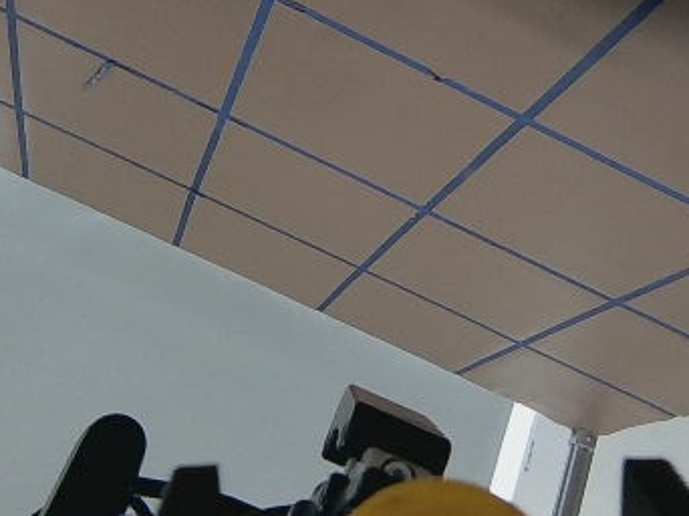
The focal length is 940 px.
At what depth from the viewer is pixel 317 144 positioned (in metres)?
0.968

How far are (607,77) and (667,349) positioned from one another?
0.525m

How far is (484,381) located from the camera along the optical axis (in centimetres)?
149.3

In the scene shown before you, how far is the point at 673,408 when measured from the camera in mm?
1301

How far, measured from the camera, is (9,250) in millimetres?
2413

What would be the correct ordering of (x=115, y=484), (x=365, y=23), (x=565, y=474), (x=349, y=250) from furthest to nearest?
(x=565, y=474)
(x=349, y=250)
(x=365, y=23)
(x=115, y=484)

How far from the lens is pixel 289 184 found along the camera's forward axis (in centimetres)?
108.1

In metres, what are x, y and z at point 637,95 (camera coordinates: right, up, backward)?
(0.225, 0.125, -0.712)

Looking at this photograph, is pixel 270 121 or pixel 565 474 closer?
pixel 270 121

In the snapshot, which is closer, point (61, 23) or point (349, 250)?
point (61, 23)

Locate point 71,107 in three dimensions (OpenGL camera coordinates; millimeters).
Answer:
(-322, 177, -1096)

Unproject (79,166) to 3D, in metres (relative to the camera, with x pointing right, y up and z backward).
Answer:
(-0.356, 0.123, -1.256)

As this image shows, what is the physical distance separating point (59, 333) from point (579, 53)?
76.94 inches

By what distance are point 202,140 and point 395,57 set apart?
1.129 ft

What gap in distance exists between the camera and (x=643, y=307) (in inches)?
41.33

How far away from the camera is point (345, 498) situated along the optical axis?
248mm

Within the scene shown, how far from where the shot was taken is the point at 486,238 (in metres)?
1.027

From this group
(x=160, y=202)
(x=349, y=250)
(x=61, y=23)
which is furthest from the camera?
(x=160, y=202)

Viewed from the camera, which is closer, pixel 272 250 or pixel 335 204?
pixel 335 204

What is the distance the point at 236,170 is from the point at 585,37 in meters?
0.525

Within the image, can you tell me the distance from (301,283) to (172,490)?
122.3 cm

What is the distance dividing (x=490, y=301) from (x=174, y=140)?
0.439 metres

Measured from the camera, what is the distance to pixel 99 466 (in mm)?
328
